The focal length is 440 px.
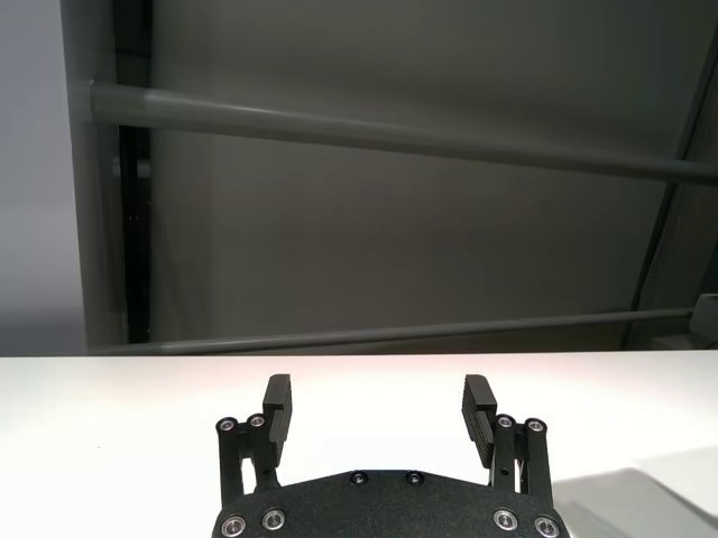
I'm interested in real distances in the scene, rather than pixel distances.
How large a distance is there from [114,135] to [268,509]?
2.398 feet

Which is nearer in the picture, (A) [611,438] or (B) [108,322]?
(A) [611,438]

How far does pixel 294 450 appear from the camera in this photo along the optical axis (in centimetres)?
31.8

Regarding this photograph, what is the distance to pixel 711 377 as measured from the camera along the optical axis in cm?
51.3

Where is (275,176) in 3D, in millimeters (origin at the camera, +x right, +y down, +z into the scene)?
(-148, -171, 816)

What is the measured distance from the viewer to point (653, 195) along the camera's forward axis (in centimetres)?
118.4

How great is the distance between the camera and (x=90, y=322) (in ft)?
1.57

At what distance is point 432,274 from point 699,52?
875 millimetres

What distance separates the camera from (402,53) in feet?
2.71

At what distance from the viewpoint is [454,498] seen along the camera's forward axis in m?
0.10

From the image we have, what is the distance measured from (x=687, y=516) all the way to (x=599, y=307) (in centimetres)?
107.1

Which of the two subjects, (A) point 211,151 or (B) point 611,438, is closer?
(B) point 611,438

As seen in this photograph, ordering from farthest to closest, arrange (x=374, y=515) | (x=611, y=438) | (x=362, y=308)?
(x=362, y=308)
(x=611, y=438)
(x=374, y=515)

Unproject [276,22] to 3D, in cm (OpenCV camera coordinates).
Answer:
(-13.3, -41.5, 73.7)

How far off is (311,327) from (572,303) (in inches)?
29.35

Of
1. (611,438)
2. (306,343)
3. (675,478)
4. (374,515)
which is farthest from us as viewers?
(306,343)

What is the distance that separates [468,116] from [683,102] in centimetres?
64.9

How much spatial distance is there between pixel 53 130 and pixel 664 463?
1.933 feet

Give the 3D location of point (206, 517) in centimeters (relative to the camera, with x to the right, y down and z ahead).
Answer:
(-8.7, 14.6, 25.5)

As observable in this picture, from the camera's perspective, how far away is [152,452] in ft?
0.98

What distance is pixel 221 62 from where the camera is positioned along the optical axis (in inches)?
28.70

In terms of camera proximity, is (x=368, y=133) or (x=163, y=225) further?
(x=163, y=225)

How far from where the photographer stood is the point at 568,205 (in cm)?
109.0
